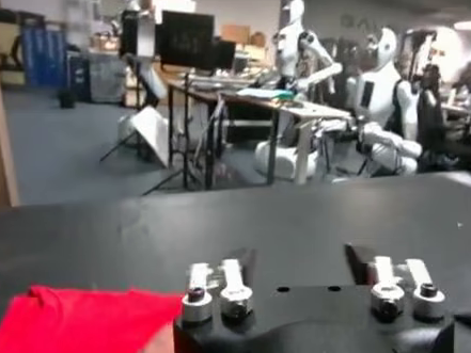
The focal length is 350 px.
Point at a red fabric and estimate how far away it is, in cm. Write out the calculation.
Position in the image: (65, 326)
Edge pixels: (0, 325), (163, 325)
Span in the image = 163 - 0 = 163 px
Actual span ≈ 13.7 cm
Depth = focal length * actual span / span in the image = 350 * 13.7 / 163 = 29.4 cm
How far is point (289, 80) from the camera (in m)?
2.940
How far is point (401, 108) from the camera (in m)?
2.027
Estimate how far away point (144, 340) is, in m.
0.300
